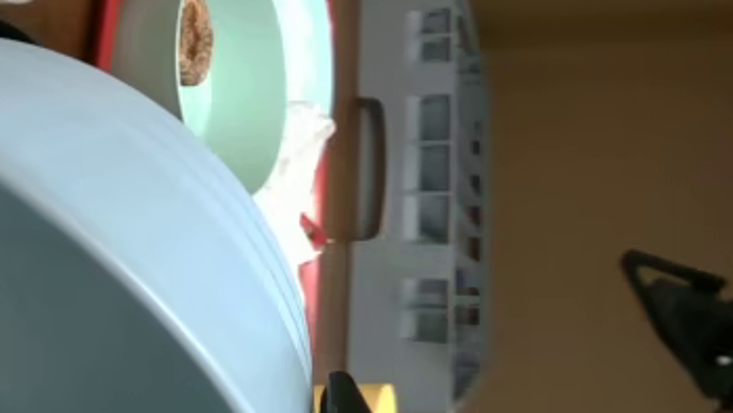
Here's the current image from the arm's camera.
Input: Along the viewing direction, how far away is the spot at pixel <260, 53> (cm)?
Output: About 35.7 cm from the camera.
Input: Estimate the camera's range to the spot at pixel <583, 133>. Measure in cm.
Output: 112.7 cm or so.
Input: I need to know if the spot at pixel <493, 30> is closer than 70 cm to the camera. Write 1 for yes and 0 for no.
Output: 0
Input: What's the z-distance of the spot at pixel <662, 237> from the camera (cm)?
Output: It's 107.7 cm away.
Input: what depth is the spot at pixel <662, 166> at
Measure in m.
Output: 1.090 m from the camera.
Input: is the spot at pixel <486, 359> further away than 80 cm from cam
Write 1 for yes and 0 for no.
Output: 1
